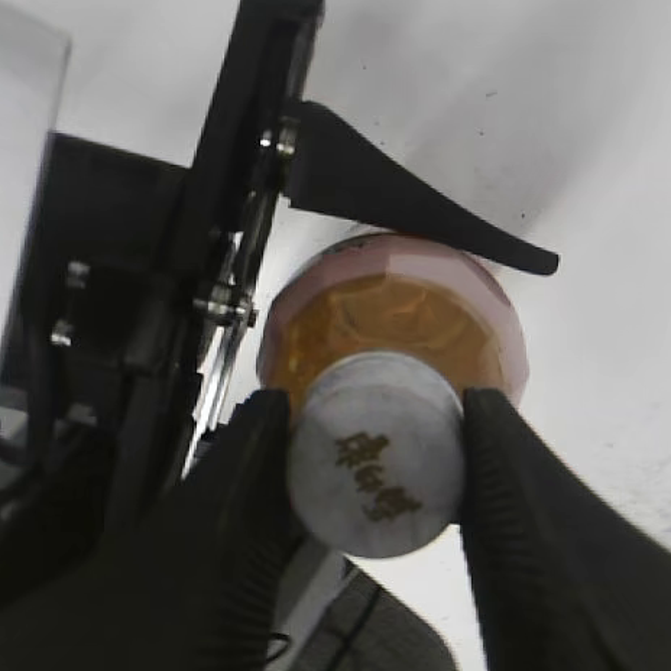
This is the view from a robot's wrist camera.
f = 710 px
<question>I want to know the distance between the gripper fingertips and the cap seen at (x=375, y=456).</question>
<answer>roughly 1.6cm</answer>
